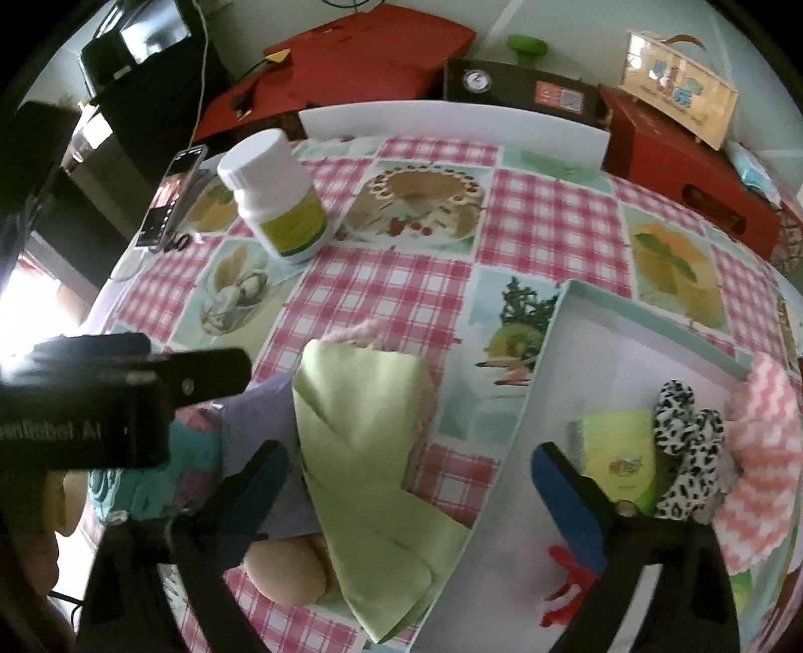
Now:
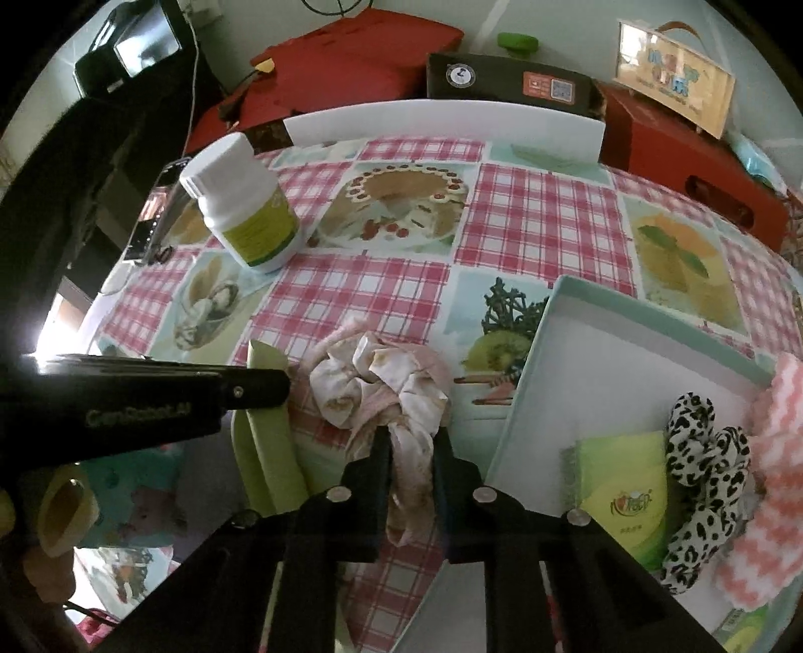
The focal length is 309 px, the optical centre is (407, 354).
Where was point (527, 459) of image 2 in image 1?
[540, 431]
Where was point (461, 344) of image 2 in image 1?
[483, 333]
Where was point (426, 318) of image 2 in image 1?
[452, 310]
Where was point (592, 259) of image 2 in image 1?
[594, 263]
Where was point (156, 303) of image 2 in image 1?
[177, 289]
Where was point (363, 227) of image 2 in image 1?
[388, 224]
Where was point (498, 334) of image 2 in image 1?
[514, 326]
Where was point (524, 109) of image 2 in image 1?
[535, 117]
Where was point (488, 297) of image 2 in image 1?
[505, 293]
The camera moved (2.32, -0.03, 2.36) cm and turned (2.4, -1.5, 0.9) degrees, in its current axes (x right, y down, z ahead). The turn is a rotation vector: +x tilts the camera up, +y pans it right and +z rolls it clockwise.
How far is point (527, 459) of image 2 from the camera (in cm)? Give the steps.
Same point in image 1: (540, 431)
Lens distortion: too large to triangulate
Depth by eye ≈ 12.7 cm
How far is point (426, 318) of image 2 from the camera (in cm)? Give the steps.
Same point in image 1: (452, 310)
Lens distortion: small
Corrected for the turn = (452, 310) rotated by (-2.4, 1.5, -0.9) degrees = (459, 322)
Parallax in x = 459 - 426 = 33 px
Pixels from centre = 459 - 407 = 52 px
Depth = (focal length · move right - pixels from centre · move ahead) / parallax = (309 · 2.32 - 52 · 2.36) / 33 = (716.88 - 122.72) / 33 = 594.16 / 33 = 18.0 cm
